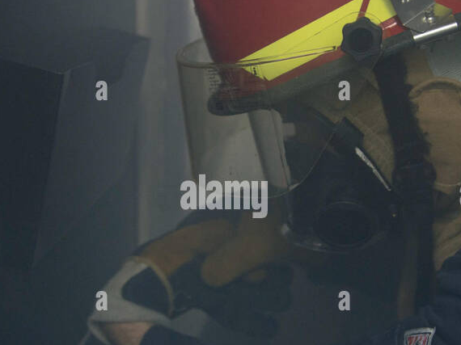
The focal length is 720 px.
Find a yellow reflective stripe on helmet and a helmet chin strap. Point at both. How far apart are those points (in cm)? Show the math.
Yellow reflective stripe on helmet: at (347, 12), depth ≈ 59.3 cm
Helmet chin strap: at (409, 183), depth ≈ 61.8 cm
Gap in the image plane ≈ 15.0 cm
Depth gap = 61.8 - 59.3 = 2.5 cm
Straight-line distance = √(gap in the image plane² + depth gap²) = √(15.0² + 2.5²) = 15.2 cm
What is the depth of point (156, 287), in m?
0.751
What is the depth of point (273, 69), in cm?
61.9
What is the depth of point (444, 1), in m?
0.591
